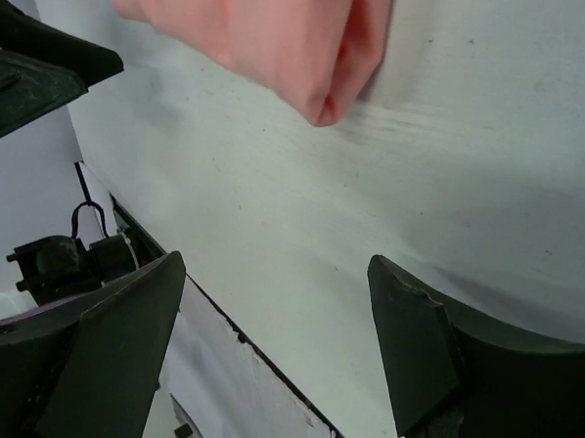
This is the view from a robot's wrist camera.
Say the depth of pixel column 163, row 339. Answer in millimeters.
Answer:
Estimated at 128 millimeters.
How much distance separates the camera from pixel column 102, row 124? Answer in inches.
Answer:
Around 20.4 inches.
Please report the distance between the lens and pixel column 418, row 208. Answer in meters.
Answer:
Around 0.148 meters.
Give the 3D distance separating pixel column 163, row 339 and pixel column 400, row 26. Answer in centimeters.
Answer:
Approximately 13.2 centimeters.
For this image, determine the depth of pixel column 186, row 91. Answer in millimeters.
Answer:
276 millimeters from the camera.
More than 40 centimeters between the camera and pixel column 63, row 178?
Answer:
yep
